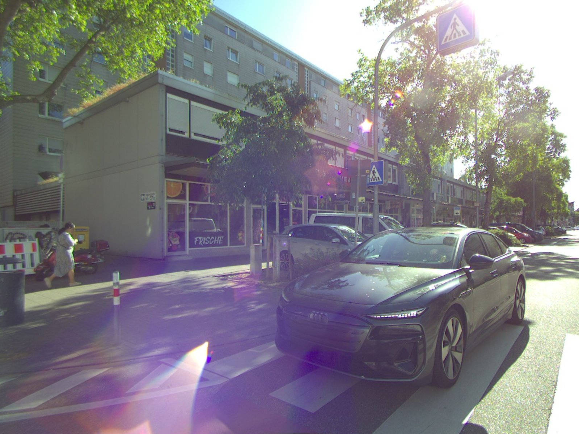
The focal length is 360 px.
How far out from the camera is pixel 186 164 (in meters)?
13.2

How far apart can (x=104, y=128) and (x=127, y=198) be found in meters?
3.98

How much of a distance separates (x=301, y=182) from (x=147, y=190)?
8.09 meters

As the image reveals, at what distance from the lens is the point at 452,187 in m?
49.0

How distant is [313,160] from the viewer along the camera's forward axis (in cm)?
907

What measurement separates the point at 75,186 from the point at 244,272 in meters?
13.2

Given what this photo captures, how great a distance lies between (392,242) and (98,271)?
9.04m

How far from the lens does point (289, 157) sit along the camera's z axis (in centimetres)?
907

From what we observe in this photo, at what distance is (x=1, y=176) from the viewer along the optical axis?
28.6m

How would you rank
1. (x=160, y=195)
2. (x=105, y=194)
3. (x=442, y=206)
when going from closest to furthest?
(x=160, y=195) → (x=105, y=194) → (x=442, y=206)

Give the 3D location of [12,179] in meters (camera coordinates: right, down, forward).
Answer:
(-20.32, -2.61, 26.92)

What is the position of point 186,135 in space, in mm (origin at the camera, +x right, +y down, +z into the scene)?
(-4285, -3294, 15063)

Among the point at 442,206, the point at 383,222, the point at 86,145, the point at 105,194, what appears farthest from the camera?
the point at 442,206

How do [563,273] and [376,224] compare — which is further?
[376,224]

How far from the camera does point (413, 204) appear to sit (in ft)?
113

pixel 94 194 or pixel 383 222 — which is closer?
pixel 383 222

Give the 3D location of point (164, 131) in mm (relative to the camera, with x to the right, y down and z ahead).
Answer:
(-4998, -3301, 14454)

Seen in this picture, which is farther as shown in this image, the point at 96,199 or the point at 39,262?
the point at 96,199

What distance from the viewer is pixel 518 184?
47485 mm

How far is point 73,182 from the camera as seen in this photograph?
64.1ft

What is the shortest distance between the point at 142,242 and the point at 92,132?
6.99 metres

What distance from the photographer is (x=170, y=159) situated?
45.3 feet

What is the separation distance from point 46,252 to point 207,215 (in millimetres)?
10770
